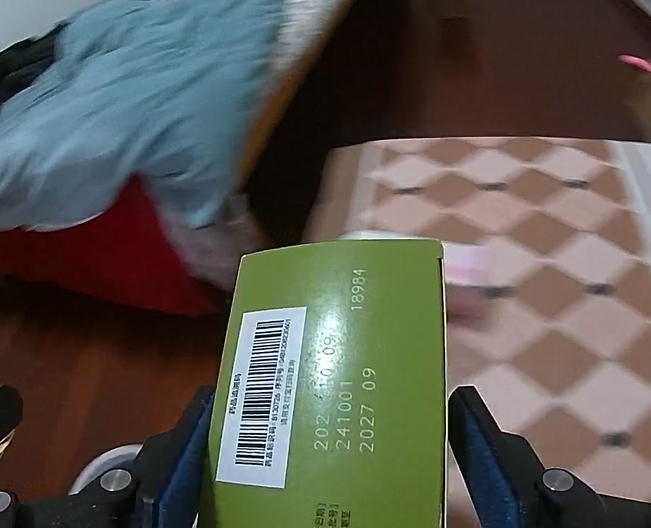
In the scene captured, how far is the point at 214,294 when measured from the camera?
836mm

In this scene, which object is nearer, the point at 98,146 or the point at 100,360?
the point at 98,146

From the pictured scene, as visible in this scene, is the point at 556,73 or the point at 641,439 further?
the point at 556,73

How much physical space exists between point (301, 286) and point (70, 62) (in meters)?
1.215

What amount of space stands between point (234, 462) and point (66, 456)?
1097 millimetres

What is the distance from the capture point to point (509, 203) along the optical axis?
0.371 meters

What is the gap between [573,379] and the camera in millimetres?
259

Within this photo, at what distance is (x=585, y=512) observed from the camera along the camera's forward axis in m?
0.057

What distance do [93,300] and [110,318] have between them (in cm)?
13.4

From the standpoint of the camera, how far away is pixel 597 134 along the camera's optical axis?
3.210 ft

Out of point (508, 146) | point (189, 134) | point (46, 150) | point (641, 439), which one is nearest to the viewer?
point (641, 439)

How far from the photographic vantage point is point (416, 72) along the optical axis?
4.612 feet

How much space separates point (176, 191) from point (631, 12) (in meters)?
2.067

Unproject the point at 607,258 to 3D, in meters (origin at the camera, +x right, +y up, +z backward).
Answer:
(0.232, 0.007, -0.304)

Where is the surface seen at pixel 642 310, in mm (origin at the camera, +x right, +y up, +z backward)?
(243, -33, -268)

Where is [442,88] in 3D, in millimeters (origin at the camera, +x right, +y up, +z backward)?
(374, 574, -1298)

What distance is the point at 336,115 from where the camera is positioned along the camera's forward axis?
4.468 feet

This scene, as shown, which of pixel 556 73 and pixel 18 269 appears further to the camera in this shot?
pixel 556 73

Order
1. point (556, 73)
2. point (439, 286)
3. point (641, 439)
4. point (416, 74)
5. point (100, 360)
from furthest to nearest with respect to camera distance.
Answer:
point (416, 74) > point (556, 73) > point (100, 360) > point (641, 439) > point (439, 286)

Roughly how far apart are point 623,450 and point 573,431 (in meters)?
0.040

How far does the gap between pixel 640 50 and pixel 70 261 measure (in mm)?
1965

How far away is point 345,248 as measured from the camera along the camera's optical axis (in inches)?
4.17

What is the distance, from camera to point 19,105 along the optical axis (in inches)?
45.17
